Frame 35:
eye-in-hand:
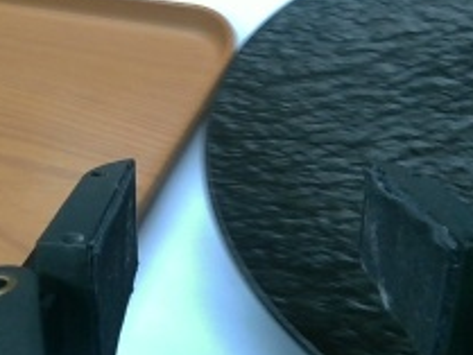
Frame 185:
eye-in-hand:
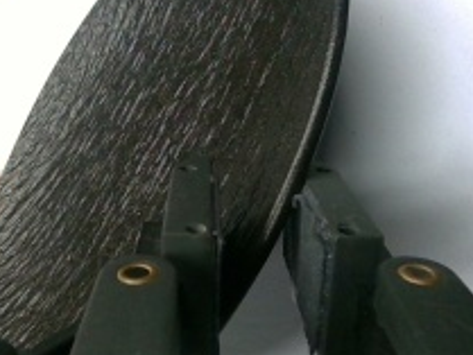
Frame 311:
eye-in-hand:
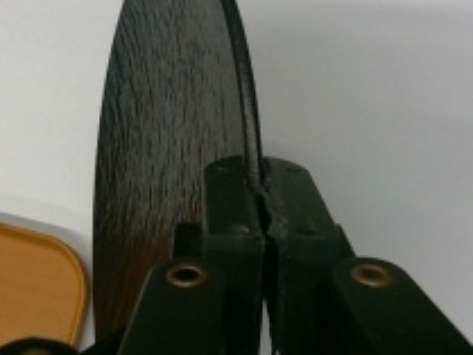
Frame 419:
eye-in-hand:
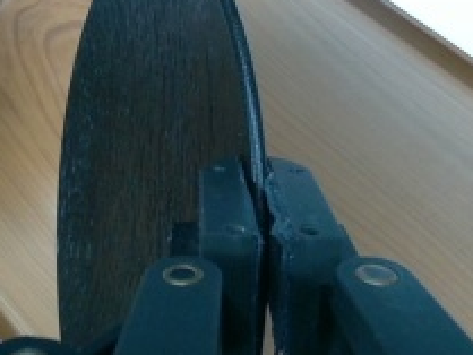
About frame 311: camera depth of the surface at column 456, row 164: 27.2 cm
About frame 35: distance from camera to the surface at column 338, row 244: 15.5 cm
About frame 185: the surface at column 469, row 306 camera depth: 6.5 cm
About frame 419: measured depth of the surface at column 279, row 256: 8.0 cm
